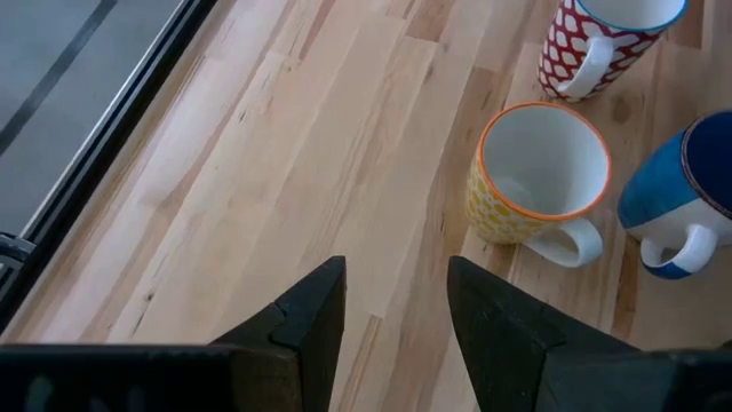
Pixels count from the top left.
If the gripper must move away from the blue mug at pixel 675,207, should it shift left or right in this view?
Answer:
left
Suppose the orange-rimmed mug at pixel 540,169 gets flicked horizontally so it leaves the picture as soon as possible. Does it go right or left?
Answer:
right
If a robot used the orange-rimmed mug at pixel 540,169's position as its estimate of where the blue mug at pixel 675,207 is, which way would that estimate be off in the image, left or right?
Answer:
left
Scanning this photo from bottom to top, which do you reach first, the blue mug at pixel 675,207 or the red-and-white patterned mug at pixel 603,30?
Answer:
the blue mug
